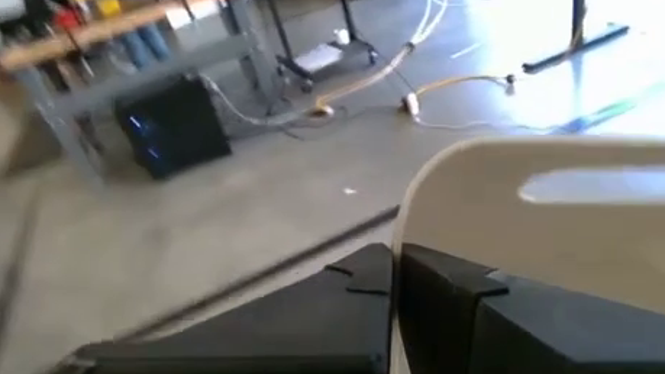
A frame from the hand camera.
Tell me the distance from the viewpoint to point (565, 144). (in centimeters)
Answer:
12 centimeters
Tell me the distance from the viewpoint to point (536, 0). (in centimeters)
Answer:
341 centimeters
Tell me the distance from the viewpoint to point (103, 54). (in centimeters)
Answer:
261 centimeters
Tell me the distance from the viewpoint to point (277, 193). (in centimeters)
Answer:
215 centimeters
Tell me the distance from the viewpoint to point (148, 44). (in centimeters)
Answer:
261 centimeters
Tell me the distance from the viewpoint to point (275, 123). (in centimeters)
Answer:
272 centimeters
